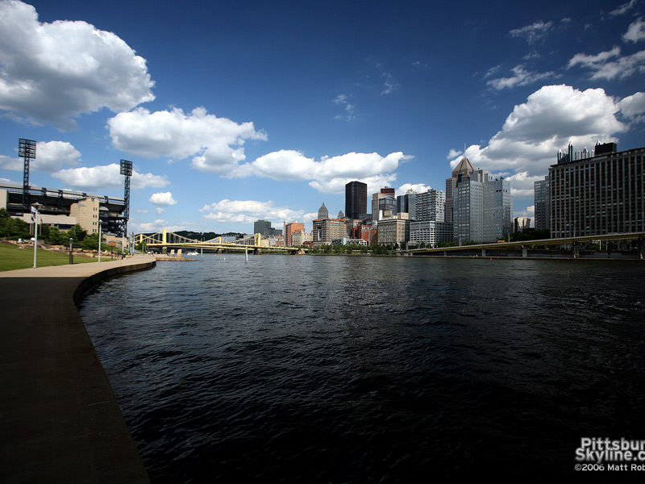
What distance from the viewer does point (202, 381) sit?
7621 mm

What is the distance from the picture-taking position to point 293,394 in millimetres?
7024

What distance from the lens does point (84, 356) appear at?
5.99m

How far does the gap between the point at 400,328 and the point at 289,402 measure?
7.40 metres

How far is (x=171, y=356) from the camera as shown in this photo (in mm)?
9171

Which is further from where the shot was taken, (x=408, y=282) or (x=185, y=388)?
(x=408, y=282)

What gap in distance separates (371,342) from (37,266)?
31.0 meters

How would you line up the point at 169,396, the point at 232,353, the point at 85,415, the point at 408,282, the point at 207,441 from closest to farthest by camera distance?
the point at 85,415
the point at 207,441
the point at 169,396
the point at 232,353
the point at 408,282

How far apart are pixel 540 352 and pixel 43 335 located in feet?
43.2

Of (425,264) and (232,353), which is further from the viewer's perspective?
(425,264)

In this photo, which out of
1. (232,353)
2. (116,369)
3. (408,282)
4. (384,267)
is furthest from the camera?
(384,267)

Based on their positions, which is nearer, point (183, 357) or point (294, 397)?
point (294, 397)

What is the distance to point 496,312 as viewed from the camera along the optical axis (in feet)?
54.7

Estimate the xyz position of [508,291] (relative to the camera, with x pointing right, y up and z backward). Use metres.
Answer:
(14.35, -3.84, -25.74)

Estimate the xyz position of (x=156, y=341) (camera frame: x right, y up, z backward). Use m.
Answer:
(-5.39, -3.25, -10.67)

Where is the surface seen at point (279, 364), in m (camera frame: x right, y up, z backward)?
(-1.15, -3.28, -8.85)

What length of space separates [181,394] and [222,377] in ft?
3.83

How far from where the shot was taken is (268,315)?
15.2 m

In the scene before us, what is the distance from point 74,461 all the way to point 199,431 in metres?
2.72

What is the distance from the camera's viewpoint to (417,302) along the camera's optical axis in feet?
64.2

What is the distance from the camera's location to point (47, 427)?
353cm

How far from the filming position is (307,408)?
6432 mm

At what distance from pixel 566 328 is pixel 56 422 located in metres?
16.1
